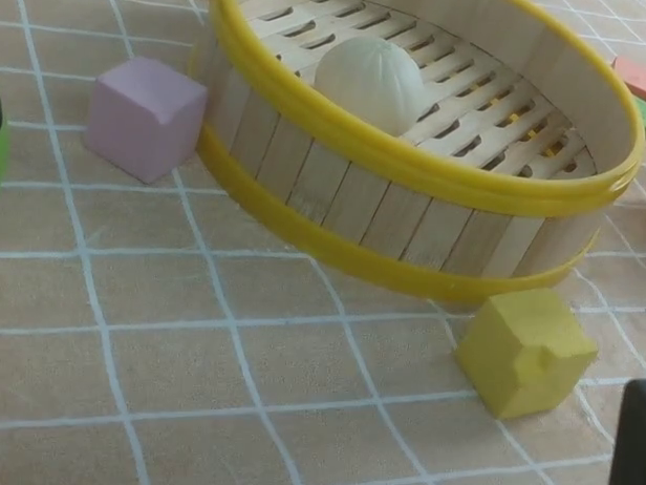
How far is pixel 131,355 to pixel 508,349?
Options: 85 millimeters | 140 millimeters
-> 140 millimeters
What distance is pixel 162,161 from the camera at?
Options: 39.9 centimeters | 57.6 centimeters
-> 39.9 centimeters
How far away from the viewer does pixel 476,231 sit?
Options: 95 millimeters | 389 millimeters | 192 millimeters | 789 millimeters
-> 389 millimeters
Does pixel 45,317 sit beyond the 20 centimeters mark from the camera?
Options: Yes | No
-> Yes
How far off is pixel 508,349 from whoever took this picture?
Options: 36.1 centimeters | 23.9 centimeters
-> 36.1 centimeters
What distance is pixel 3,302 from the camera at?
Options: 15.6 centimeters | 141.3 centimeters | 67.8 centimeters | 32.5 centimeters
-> 32.5 centimeters
